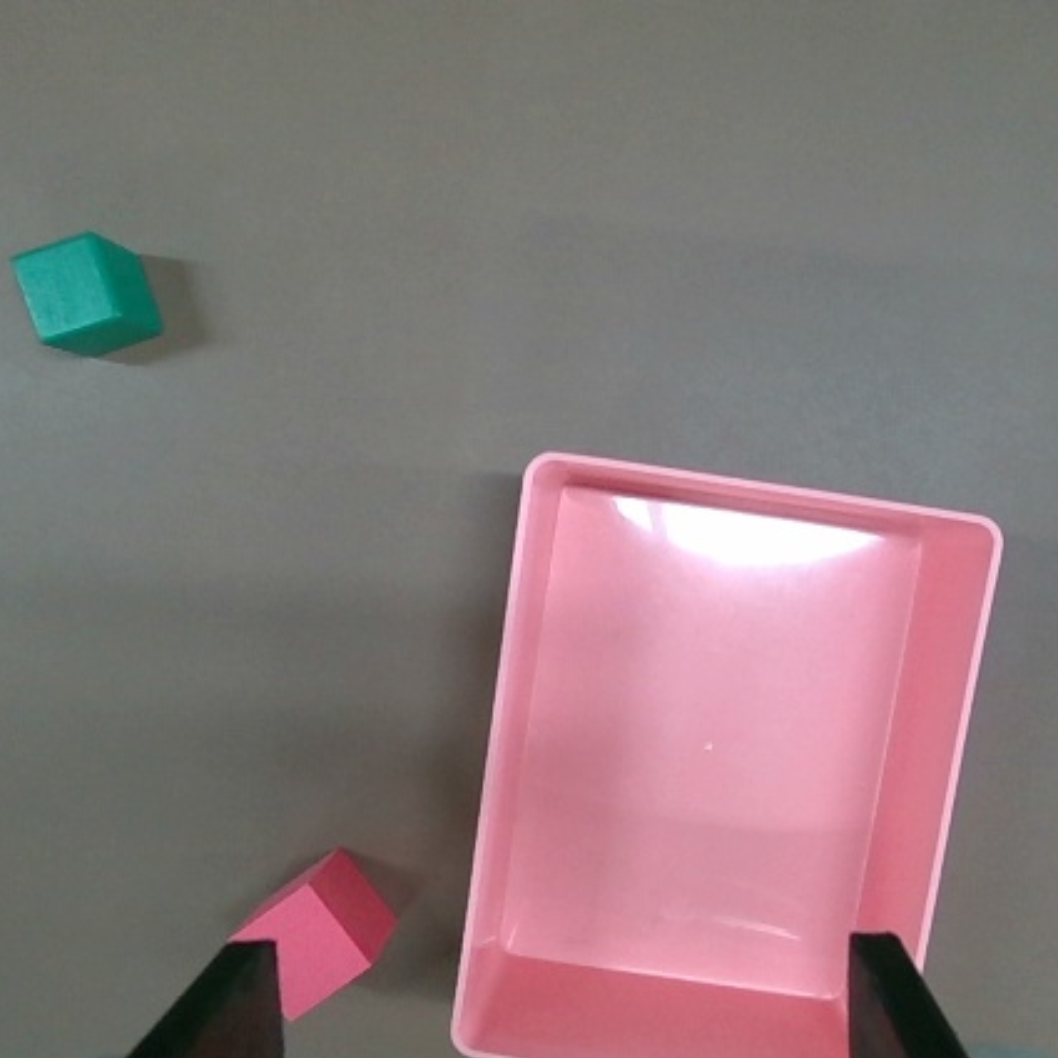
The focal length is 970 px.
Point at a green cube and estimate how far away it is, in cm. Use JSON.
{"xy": [83, 285], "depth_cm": 52.0}
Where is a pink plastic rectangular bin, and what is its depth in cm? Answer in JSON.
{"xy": [740, 658], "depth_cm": 58.0}
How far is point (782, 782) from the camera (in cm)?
58.8
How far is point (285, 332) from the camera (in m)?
0.568
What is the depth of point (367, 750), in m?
0.594
